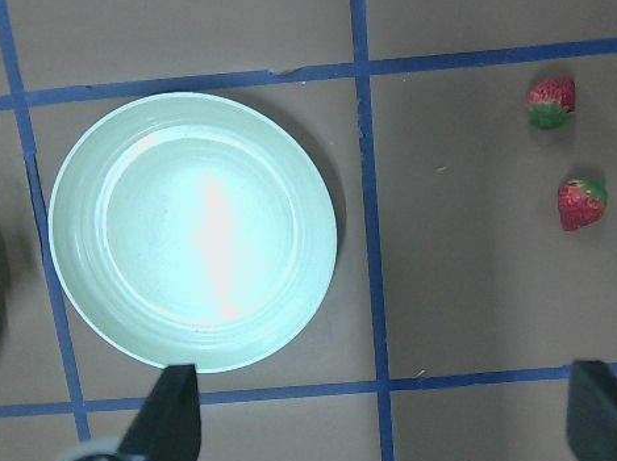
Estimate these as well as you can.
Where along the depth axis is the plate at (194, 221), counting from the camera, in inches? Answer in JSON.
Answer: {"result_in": 17.2}
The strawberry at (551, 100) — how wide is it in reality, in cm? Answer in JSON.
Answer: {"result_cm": 2.9}
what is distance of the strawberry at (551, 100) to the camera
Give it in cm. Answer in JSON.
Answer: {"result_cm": 39.2}
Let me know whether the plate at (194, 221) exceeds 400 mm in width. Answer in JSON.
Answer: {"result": false}
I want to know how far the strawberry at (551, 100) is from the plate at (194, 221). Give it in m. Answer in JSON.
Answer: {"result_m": 0.255}
